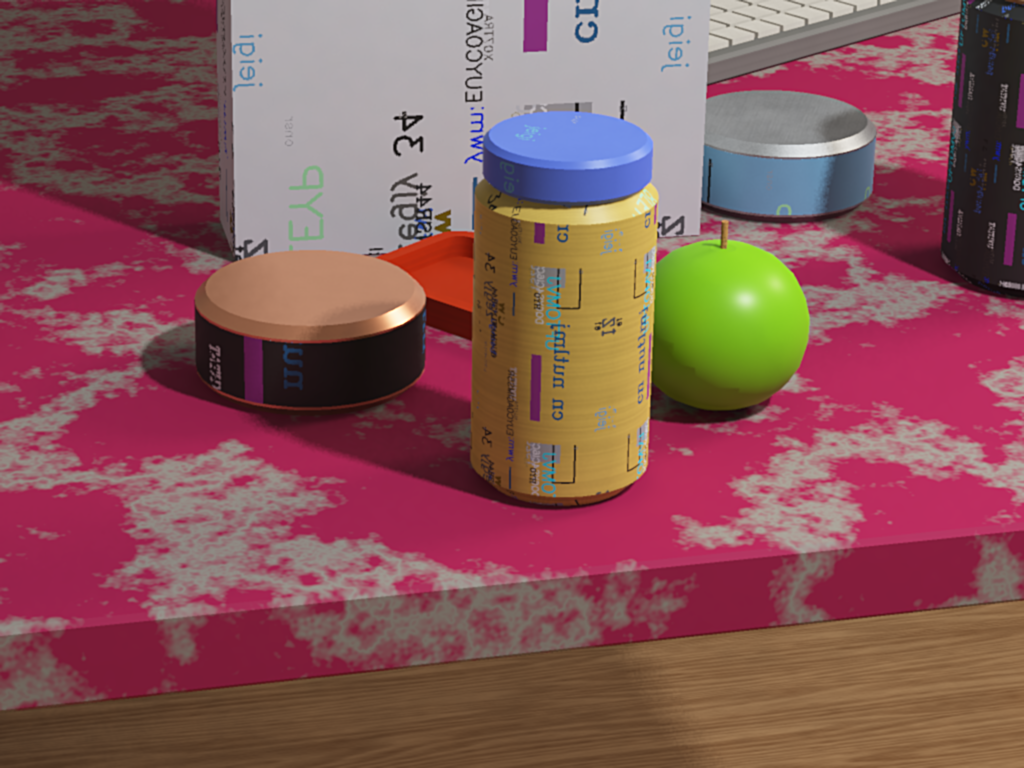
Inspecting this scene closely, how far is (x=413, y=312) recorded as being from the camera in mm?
1070

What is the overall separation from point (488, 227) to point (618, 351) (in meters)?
0.06

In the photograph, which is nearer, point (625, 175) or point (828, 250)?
point (625, 175)

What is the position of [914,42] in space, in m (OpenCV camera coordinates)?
(0.207, -0.176, 1.513)

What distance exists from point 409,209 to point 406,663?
30.6 cm

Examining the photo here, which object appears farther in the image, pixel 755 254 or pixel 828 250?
pixel 828 250

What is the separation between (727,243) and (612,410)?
110mm

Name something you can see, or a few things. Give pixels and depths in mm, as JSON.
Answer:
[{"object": "can", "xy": [785, 156], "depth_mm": 1243}]

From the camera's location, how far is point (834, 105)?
129.7 centimetres

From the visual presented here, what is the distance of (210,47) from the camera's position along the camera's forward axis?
4.856 ft

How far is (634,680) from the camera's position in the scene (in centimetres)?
214.1

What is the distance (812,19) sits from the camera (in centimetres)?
149.1

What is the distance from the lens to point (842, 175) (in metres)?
1.25

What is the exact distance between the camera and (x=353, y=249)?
1.21 m

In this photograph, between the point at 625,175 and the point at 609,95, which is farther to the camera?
the point at 609,95

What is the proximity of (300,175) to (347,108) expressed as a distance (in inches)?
1.32

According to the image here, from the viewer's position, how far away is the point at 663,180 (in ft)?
4.03

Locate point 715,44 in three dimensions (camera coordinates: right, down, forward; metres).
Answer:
(0.100, -0.167, 1.444)
